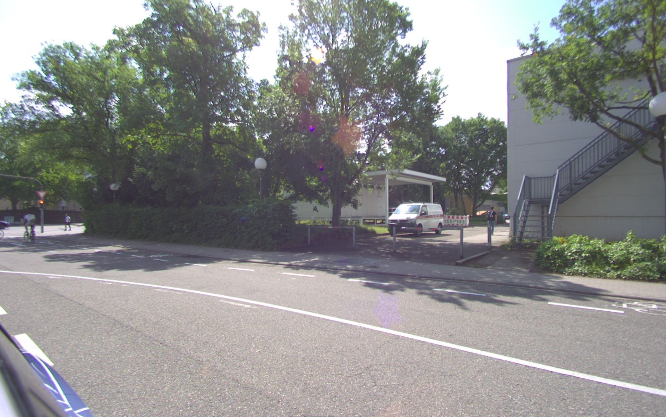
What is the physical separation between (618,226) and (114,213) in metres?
28.2

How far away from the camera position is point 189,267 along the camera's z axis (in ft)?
34.5

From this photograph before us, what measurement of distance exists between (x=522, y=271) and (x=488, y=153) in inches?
1414

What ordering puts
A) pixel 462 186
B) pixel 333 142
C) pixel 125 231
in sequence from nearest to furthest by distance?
1. pixel 333 142
2. pixel 125 231
3. pixel 462 186

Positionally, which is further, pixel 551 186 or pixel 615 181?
pixel 551 186

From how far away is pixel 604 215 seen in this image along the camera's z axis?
13173 millimetres

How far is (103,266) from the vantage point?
10.9 m

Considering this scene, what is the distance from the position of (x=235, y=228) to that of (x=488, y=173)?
116 feet

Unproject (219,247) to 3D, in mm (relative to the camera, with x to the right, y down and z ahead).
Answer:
(-5072, 1830, 16117)

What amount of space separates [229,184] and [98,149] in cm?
1459

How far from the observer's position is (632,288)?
6.72 meters

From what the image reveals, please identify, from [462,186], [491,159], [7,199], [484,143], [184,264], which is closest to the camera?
[184,264]

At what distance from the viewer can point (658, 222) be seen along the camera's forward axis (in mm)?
12246

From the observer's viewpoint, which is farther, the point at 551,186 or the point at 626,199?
the point at 551,186

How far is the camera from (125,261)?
39.7ft

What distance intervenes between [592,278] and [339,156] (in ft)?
37.7

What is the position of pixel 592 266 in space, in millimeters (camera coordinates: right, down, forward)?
(6199, 1350, 8109)

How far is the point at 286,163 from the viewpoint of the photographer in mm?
17771

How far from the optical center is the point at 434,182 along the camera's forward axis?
120ft

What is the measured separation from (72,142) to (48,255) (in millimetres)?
12409

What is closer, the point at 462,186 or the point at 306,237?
the point at 306,237

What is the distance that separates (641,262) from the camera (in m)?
7.74

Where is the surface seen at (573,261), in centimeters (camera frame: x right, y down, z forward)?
(598, 127, 843)
